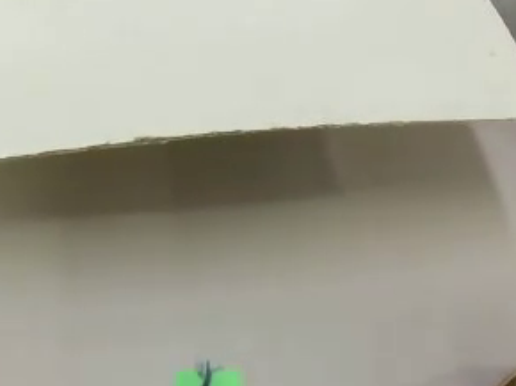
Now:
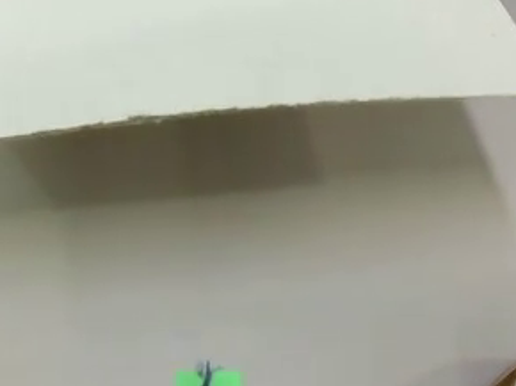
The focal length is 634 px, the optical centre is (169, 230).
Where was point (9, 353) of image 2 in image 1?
[11, 356]
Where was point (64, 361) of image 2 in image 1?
[66, 366]
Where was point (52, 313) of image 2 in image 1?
[54, 318]
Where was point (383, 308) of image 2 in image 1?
[384, 315]
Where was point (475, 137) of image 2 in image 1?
[477, 145]
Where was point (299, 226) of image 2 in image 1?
[301, 233]
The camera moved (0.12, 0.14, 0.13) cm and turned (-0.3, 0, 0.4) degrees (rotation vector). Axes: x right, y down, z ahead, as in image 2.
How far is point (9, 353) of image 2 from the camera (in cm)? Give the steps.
Match in image 1: (11, 356)
Lens distortion: too large to triangulate
Depth by eye ≈ 34.0 cm
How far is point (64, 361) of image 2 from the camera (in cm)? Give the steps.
Match in image 1: (66, 366)
Lens distortion: small
Corrected for the turn = (66, 366) rotated by (0.3, 0, -0.4) degrees = (67, 363)
Parallax in x = 67 − 64 = 3 px, too small to triangulate
Depth by eye ≈ 33.7 cm
